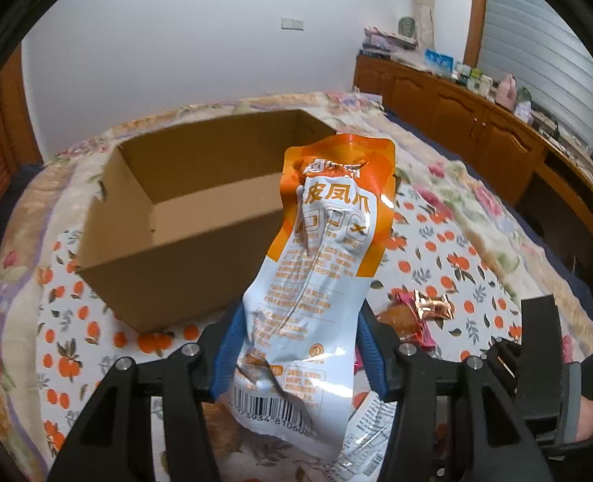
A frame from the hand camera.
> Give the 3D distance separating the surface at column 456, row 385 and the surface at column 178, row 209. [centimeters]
39.2 cm
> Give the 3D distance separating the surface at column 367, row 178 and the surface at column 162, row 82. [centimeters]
170.4 cm
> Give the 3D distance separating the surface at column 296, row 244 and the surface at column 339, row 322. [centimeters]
4.2 cm
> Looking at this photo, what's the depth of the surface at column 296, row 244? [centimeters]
11.3 cm
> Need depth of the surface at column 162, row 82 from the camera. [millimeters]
1132 mm
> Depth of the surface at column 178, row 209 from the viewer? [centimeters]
34.8 cm
